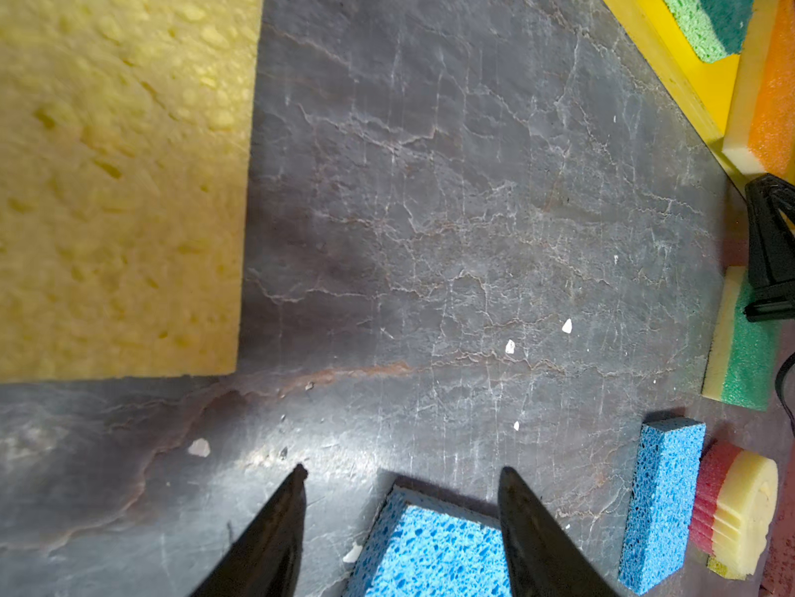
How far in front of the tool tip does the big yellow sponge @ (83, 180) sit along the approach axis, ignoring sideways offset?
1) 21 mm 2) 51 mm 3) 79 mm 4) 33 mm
1
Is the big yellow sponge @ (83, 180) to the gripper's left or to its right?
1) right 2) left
2
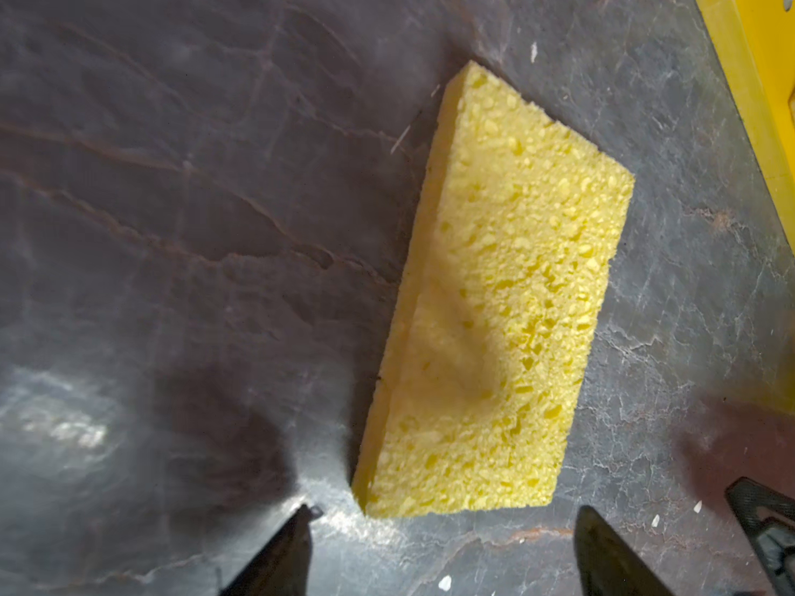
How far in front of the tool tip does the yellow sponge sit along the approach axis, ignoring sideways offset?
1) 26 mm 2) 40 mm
2
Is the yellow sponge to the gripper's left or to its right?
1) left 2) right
2
